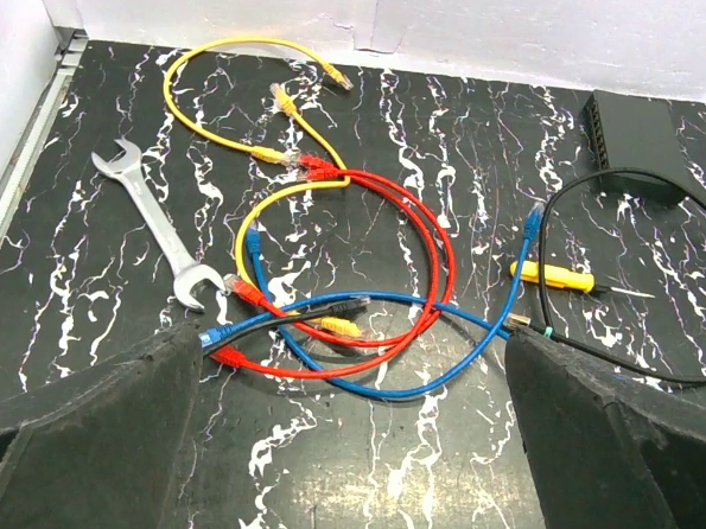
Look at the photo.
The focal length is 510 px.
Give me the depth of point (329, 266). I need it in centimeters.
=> 49.8
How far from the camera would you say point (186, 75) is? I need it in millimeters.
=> 625
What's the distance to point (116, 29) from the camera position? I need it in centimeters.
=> 65.1
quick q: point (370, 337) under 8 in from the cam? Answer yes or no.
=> No
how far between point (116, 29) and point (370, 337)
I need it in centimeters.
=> 51.7
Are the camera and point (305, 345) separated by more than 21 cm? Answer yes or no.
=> Yes
